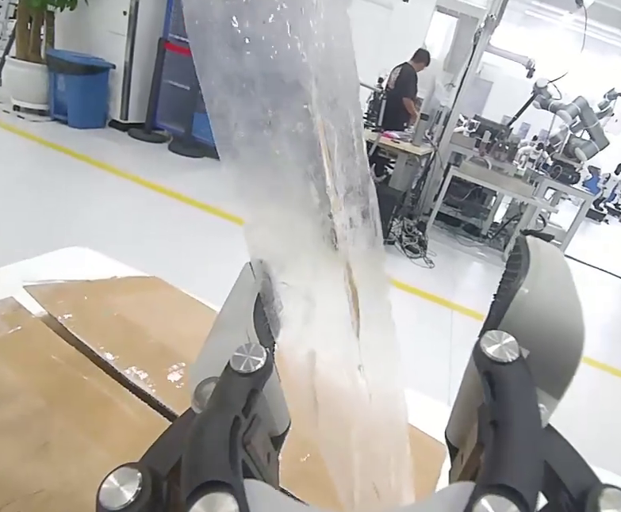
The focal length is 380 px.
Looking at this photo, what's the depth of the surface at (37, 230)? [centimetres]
181.8 centimetres.
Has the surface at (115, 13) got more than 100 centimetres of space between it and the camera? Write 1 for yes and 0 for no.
1
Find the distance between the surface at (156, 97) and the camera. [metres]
3.247 metres.
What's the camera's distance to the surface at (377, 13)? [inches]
196.9 inches.
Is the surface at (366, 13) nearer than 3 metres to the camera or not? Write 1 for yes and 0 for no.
0
